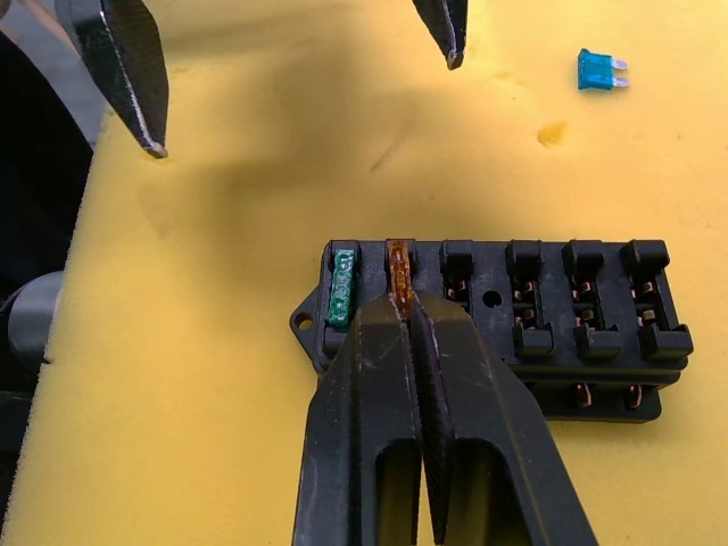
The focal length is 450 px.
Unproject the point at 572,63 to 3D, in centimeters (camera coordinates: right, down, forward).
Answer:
(8.7, -8.7, 18.4)

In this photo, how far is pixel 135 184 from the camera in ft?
0.576

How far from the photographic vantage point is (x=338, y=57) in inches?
7.77

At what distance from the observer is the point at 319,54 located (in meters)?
0.199

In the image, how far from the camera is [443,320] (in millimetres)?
80

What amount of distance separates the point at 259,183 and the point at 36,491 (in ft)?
0.395

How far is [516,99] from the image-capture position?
0.584 ft

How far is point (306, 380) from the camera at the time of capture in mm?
135

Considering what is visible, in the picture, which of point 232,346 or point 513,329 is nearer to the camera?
point 513,329

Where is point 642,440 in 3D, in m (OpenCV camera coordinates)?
(0.077, 0.048, 0.122)

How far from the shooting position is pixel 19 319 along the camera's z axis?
0.285 m

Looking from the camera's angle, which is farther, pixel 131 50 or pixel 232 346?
pixel 232 346

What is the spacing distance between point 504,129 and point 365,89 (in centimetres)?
6.0

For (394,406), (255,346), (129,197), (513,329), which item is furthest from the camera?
(129,197)

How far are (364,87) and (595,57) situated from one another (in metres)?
0.095

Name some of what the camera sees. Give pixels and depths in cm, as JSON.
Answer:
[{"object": "orange fuse", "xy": [396, 267], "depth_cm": 11.6}, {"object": "green fuse", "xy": [340, 291], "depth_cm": 11.4}]

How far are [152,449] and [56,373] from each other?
0.046 meters

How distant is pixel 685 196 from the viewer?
0.152 m
